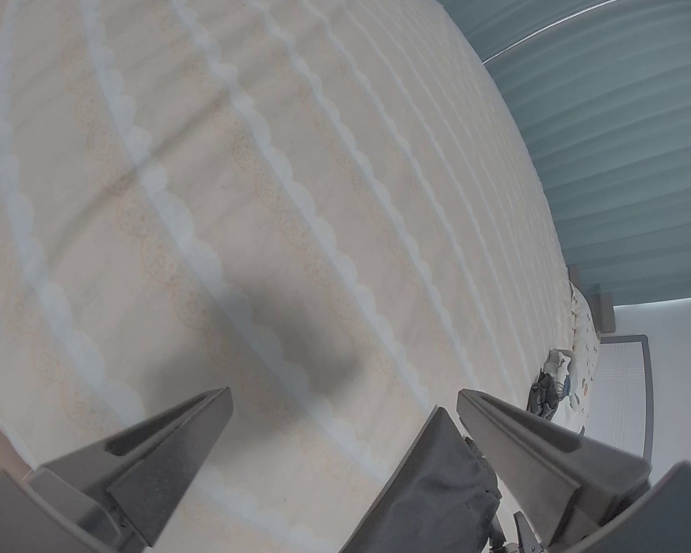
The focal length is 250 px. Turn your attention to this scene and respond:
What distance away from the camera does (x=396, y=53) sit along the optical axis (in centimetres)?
28.1

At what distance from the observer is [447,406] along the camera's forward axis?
23.2 centimetres

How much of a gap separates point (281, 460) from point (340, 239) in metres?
0.152

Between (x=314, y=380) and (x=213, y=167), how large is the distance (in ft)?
0.474

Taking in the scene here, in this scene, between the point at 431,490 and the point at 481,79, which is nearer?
the point at 431,490

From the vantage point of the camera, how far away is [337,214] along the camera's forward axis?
6.98 inches

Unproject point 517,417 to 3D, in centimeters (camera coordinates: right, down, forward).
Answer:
(5.2, 4.3, 5.8)

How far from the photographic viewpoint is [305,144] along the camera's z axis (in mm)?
168

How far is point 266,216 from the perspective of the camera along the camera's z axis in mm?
144

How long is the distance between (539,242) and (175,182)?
83.5 centimetres

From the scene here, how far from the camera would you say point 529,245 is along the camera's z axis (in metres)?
0.512

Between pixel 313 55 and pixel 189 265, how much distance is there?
0.223 metres

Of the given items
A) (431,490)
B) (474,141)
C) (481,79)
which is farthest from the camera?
(481,79)

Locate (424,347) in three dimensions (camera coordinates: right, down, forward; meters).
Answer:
(0.074, 0.067, 0.218)

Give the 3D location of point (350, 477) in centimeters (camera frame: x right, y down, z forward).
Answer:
(0.4, 15.0, 15.2)

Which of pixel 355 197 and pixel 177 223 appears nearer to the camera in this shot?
pixel 177 223

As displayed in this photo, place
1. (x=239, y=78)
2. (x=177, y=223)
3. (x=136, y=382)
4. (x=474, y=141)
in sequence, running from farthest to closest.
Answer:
(x=474, y=141), (x=239, y=78), (x=177, y=223), (x=136, y=382)

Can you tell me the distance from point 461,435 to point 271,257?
26.9cm

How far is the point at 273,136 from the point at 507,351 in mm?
430

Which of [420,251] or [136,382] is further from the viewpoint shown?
[420,251]

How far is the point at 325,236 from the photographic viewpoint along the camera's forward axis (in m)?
0.168

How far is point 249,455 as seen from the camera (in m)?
0.116

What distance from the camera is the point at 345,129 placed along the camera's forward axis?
194mm
